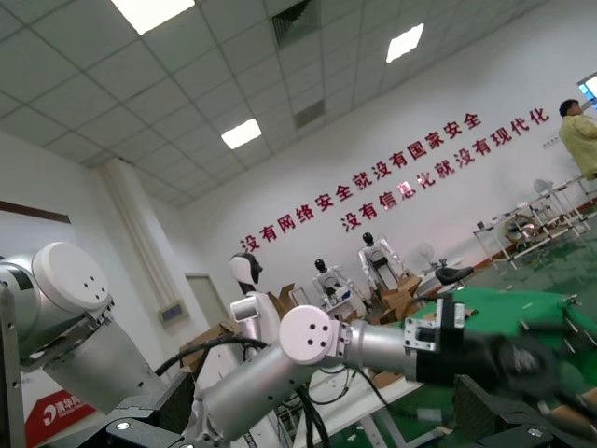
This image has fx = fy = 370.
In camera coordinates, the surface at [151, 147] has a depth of 15 ft.
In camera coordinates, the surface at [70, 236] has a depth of 12 ft.
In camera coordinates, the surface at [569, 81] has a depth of 19 ft.
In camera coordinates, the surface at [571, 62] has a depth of 19 ft.
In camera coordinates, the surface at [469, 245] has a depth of 19 ft.
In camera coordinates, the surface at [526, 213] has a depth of 18 ft.
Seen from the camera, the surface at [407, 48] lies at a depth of 17 ft.
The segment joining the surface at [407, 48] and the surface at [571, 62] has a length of 9 ft.
